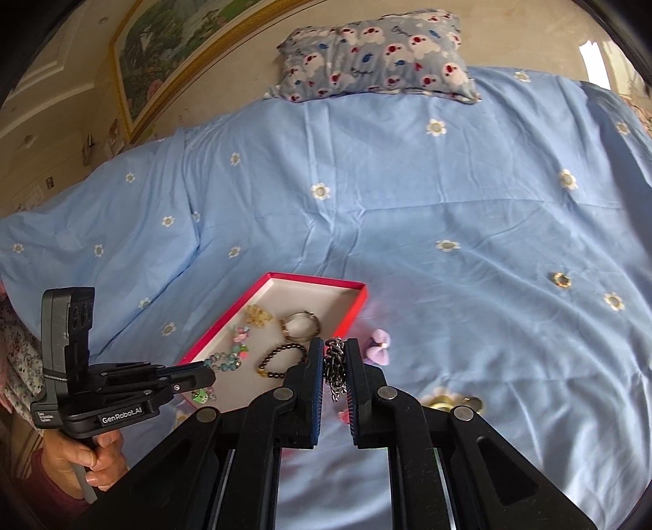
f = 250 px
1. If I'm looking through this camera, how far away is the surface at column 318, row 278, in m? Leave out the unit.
0.433
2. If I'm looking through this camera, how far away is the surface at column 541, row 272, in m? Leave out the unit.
0.301
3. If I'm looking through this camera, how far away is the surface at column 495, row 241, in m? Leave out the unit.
0.386
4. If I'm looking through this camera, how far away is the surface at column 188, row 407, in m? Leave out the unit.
0.290
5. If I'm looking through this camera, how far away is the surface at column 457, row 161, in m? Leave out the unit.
0.462
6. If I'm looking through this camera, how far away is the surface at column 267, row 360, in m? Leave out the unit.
0.338
